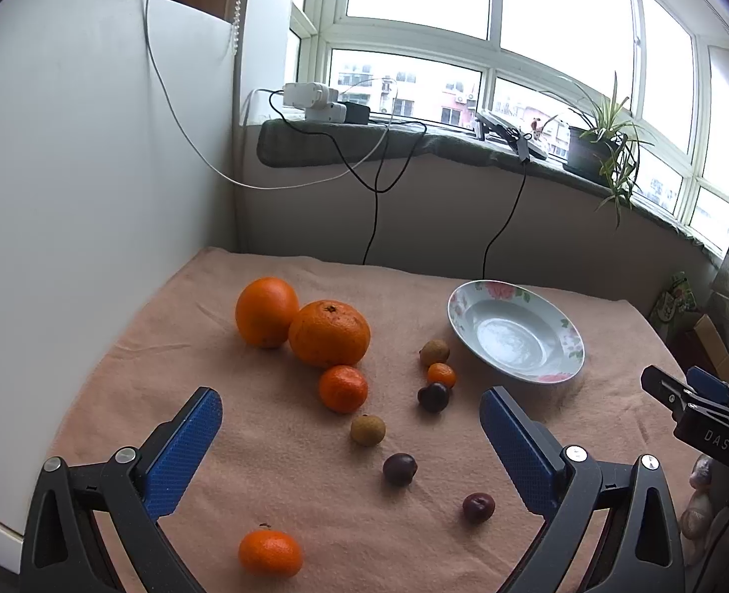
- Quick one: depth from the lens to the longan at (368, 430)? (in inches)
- About 8.2 in from the camera.
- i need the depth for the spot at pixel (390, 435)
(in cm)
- It's 22.8 cm away.
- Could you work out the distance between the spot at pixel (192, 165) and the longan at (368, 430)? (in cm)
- Best guess: 41.5 cm.
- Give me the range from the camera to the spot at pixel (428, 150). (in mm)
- The spot at pixel (428, 150) sits about 471 mm away.
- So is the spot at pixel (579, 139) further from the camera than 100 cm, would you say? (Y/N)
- N
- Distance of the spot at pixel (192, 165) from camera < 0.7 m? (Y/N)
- Y
